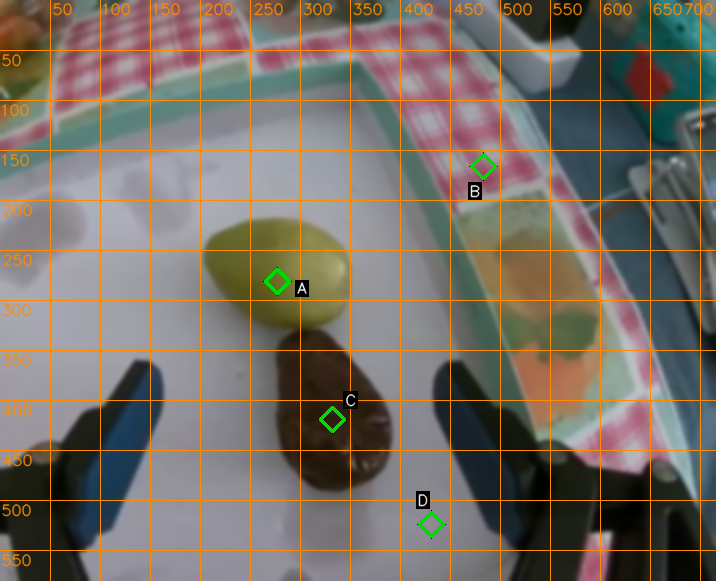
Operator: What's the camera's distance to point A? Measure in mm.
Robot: around 132 millimetres
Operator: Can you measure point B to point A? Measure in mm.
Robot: around 128 millimetres
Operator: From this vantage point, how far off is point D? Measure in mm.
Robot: around 142 millimetres
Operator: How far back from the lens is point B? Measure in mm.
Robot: around 202 millimetres
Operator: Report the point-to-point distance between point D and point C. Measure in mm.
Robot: around 64 millimetres
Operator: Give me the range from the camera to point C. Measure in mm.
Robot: around 125 millimetres
